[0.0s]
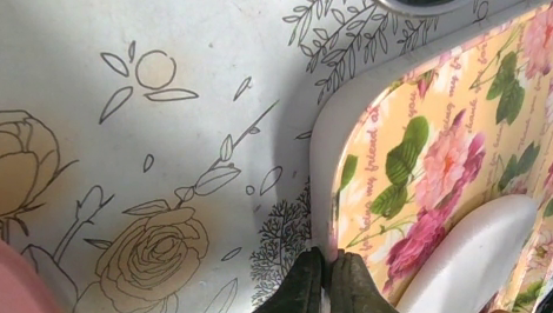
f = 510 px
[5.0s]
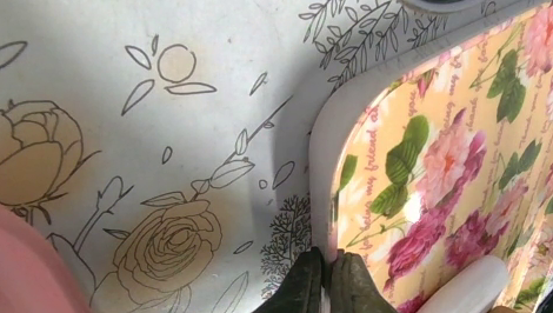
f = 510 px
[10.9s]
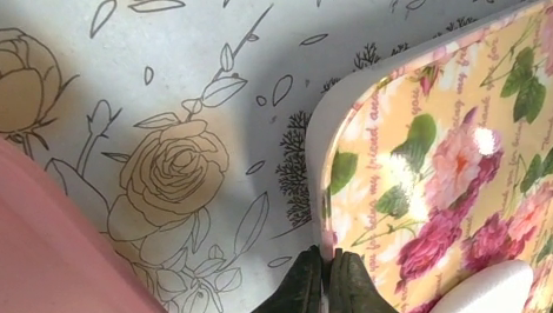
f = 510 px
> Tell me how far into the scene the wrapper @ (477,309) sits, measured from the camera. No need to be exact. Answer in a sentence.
The wrapper @ (477,309) is at a depth of 22 centimetres.
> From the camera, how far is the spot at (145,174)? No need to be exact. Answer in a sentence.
Along the camera's viewing axis, the spot at (145,174) is 12 centimetres out.
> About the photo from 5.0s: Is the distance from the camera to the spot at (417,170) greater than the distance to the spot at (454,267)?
No
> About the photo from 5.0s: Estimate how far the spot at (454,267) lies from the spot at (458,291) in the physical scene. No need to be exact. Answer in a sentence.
The distance of the spot at (458,291) from the spot at (454,267) is about 1 centimetre.
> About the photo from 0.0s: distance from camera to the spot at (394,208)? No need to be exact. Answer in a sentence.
The camera is separated from the spot at (394,208) by 17 centimetres.
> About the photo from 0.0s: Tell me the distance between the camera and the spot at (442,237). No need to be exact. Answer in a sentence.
From the lens, the spot at (442,237) is about 21 centimetres away.
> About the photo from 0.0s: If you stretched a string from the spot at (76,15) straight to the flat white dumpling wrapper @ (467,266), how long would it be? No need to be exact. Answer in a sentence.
The Euclidean distance from the spot at (76,15) to the flat white dumpling wrapper @ (467,266) measures 19 centimetres.
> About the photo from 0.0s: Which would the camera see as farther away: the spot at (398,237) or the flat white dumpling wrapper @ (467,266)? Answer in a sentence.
Comparing the flat white dumpling wrapper @ (467,266) and the spot at (398,237), the more distant object is the flat white dumpling wrapper @ (467,266).
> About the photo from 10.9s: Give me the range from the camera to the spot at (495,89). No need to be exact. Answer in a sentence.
The z-distance from the camera to the spot at (495,89) is 17 centimetres.
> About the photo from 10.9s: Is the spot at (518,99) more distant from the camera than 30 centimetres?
No
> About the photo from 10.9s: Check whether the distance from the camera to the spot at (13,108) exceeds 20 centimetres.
No
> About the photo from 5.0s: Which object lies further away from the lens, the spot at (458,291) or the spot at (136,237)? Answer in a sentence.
Comparing the spot at (136,237) and the spot at (458,291), the more distant object is the spot at (458,291).
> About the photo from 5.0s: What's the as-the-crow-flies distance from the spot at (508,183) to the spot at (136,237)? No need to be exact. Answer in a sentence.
The vector from the spot at (508,183) to the spot at (136,237) has a length of 19 centimetres.
